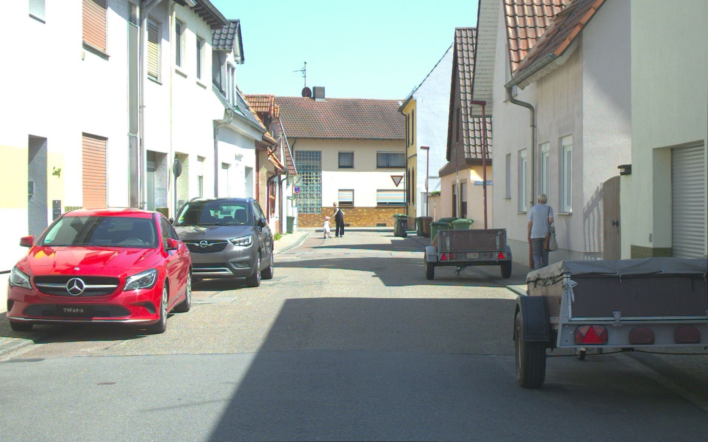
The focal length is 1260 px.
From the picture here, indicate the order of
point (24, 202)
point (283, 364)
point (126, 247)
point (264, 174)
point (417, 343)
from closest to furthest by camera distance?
point (283, 364) → point (417, 343) → point (126, 247) → point (24, 202) → point (264, 174)

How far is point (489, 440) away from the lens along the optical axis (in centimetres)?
808

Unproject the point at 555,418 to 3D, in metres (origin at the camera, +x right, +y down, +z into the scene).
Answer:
(1.44, 1.42, 8.95)

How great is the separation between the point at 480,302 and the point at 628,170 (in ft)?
15.7

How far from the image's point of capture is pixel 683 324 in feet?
29.4

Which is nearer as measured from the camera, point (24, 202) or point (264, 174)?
point (24, 202)

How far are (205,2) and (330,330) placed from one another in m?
16.2

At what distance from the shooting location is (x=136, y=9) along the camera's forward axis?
82.3 ft

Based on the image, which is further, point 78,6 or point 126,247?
point 78,6

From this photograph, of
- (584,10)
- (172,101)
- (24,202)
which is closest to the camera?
(24,202)

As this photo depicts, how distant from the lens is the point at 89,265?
552 inches

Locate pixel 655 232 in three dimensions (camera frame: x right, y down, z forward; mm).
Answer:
(4294, 218, 17883)

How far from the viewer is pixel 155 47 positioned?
26.4 m

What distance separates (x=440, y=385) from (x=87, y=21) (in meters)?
12.9

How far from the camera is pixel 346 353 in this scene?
40.4ft

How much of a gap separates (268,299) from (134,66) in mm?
7483

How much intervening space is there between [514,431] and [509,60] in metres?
26.2

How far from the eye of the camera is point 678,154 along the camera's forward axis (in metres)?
17.3

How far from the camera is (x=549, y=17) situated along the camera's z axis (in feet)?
92.9

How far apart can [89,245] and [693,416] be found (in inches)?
367

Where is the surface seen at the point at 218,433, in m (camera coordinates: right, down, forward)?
(-0.87, 1.41, 8.26)

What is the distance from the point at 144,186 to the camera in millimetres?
25766

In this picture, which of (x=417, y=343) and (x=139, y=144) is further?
(x=139, y=144)
